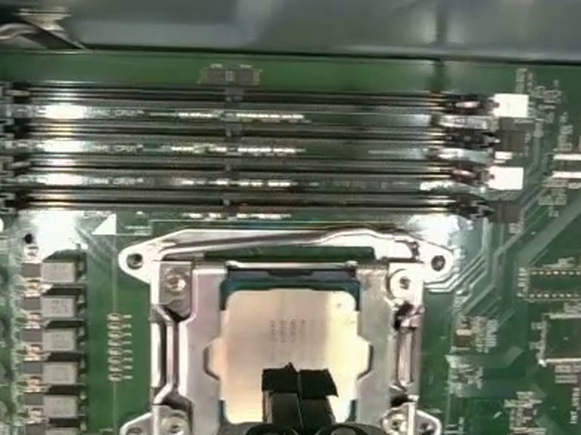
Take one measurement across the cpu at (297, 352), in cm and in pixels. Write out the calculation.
Actual size ≈ 5.0 cm
Edge pixels: (209, 358), (369, 348)
Size in pixels = √((369 - 209)² + (358 - 348)²) = 160 px
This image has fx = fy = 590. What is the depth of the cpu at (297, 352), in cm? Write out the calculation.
Distance = focal length · actual size / size in pixels = 590 · 5.0 / 160 = 18.4 cm
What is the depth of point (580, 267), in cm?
19.3
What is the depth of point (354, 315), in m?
0.181
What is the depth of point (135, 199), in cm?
18.0
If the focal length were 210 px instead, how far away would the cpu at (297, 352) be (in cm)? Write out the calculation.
Distance = focal length · actual size / size in pixels = 210 · 5.0 / 160 = 6.6 cm
